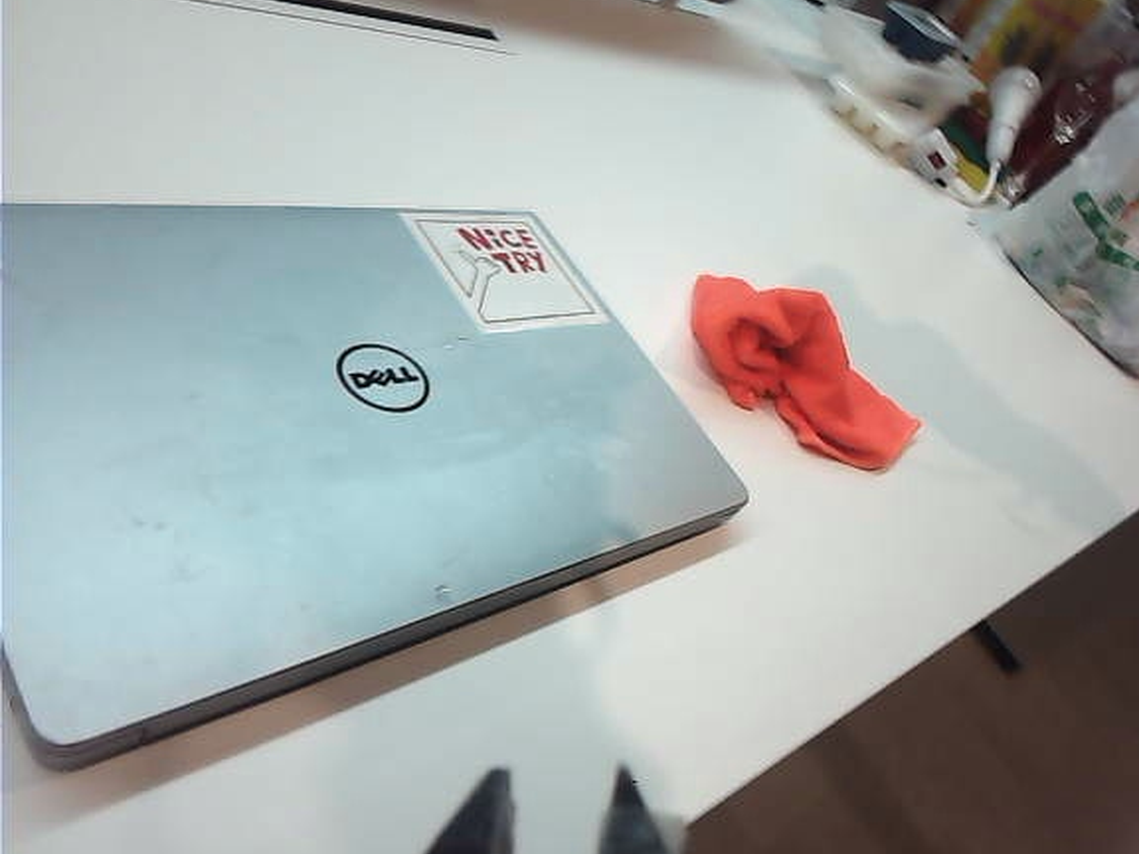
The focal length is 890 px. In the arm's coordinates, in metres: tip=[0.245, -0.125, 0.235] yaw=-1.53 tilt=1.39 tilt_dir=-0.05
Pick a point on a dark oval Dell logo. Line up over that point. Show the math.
Dark oval Dell logo: pixel (386, 378)
Going straight down, the gripper lands: below the picture
Offset right in the picture ≈ -0.036 m
Offset up in the picture ≈ 0.275 m
Picture right, in the arm's axes = (cos(yaw), sin(yaw)) = (cos(-1.53), sin(-1.53)) = (0.041, -0.999)
Picture up, in the arm's axes = (-sin(yaw), cos(yaw)) = (0.999, 0.041)
Move = offset right × picture right + offset up × picture up = -0.036 × (0.041, -0.999) + 0.275 × (0.999, 0.041) = (0.273, 0.047) m
Goal = tip + move = (0.245, -0.125) + (0.273, 0.047) = (0.518, -0.078) m
Length of the move = √(0.273² + 0.047²) = 0.277 m
Lined up to begin with (within 0.02 m)? 0.277 ≥ 0.02, so no
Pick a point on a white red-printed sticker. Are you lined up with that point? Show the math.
White red-printed sticker: pixel (505, 269)
Going straight down, the gripper lands: below the picture
Offset right in the picture ≈ 0.002 m
Offset up in the picture ≈ 0.396 m
Picture right, in the arm's axes = (cos(yaw), sin(yaw)) = (cos(-1.53), sin(-1.53)) = (0.041, -0.999)
Picture up, in the arm's axes = (-sin(yaw), cos(yaw)) = (0.999, 0.041)
Move = offset right × picture right + offset up × picture up = 0.002 × (0.041, -0.999) + 0.396 × (0.999, 0.041) = (0.396, 0.014) m
Goal = tip + move = (0.245, -0.125) + (0.396, 0.014) = (0.641, -0.111) m
Length of the move = √(0.396² + 0.014²) = 0.396 m
Lined up (within 0.02 m)? 0.396 ≥ 0.02, so no
